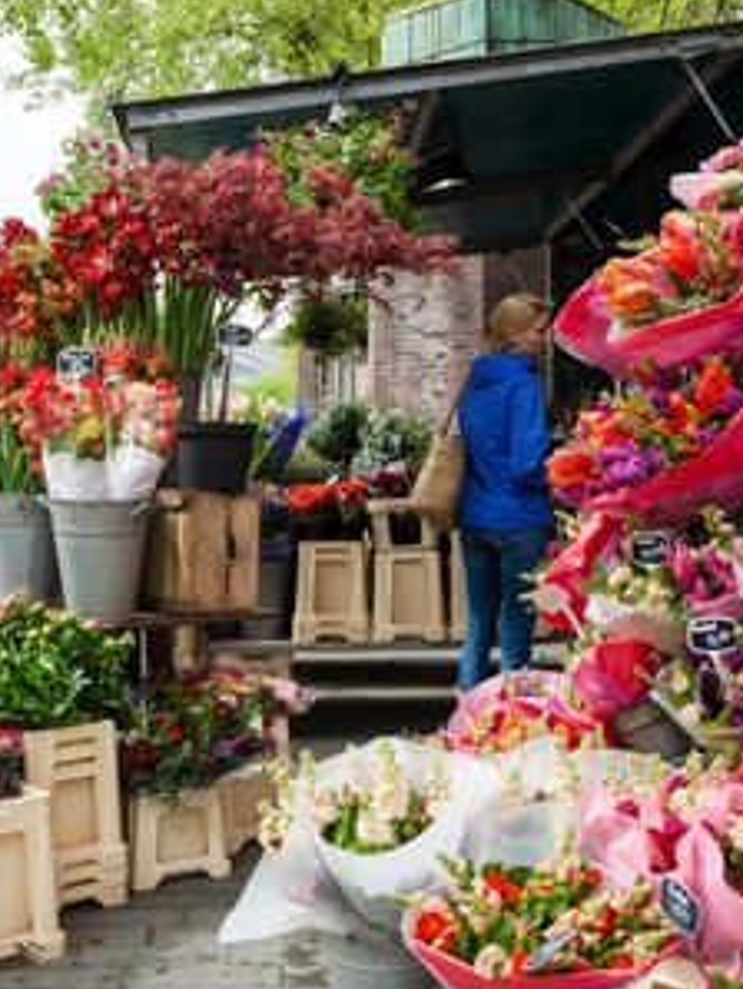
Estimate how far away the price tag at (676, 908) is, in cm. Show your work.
Edges: (663, 876), (695, 939)
Physical size ~ 13.8 cm
Apparent size = sqrt((695 - 663)**2 + (939 - 876)**2) = 71 px
Focal length ~ 1440 px
Distance from the camera = focal length * physical size / apparent size = 1440 * 13.8 / 71 = 279.9 cm
